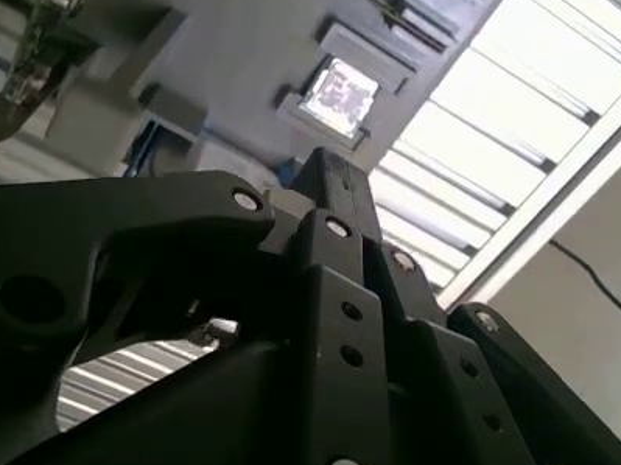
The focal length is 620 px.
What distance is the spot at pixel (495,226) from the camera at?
about 42.0 cm
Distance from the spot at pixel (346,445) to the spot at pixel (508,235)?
about 38.0 cm
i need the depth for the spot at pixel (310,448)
about 6.5 cm
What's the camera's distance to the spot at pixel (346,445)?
about 6.8 cm
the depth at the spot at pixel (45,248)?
about 7.7 cm
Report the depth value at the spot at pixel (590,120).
about 37.5 cm
